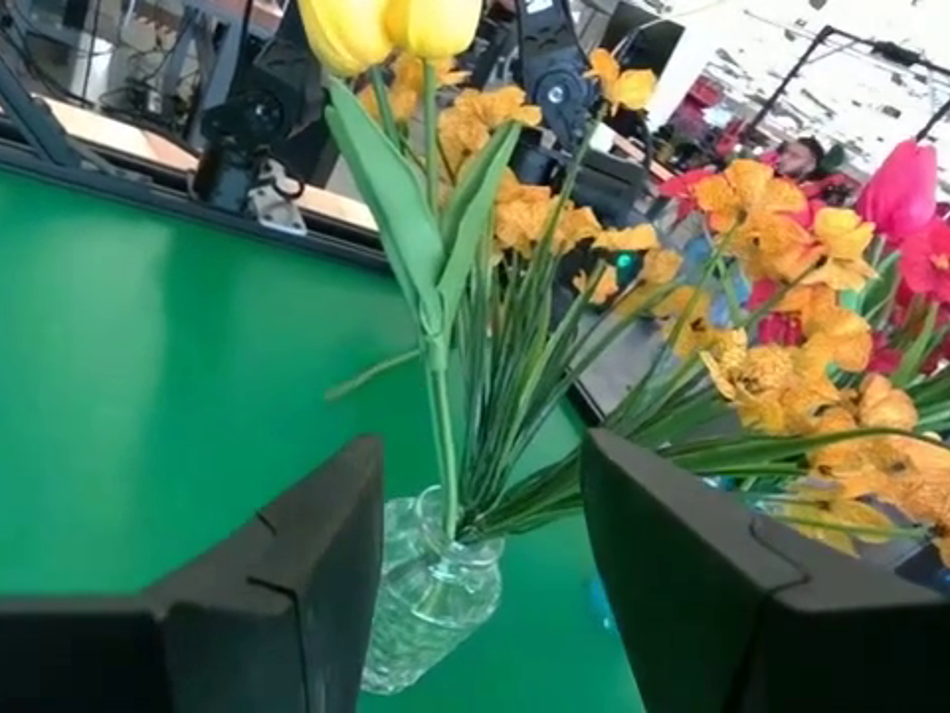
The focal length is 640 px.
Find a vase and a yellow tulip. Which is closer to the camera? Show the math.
Vase: at (440, 573), depth: about 28.2 cm
Yellow tulip: at (351, 46), depth: about 23.7 cm
Comparison: 23.7 < 28.2
Closer to the camera: yellow tulip
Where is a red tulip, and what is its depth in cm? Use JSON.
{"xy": [897, 204], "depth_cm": 31.1}
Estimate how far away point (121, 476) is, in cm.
35.0
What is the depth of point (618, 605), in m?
0.09
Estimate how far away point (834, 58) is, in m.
3.79
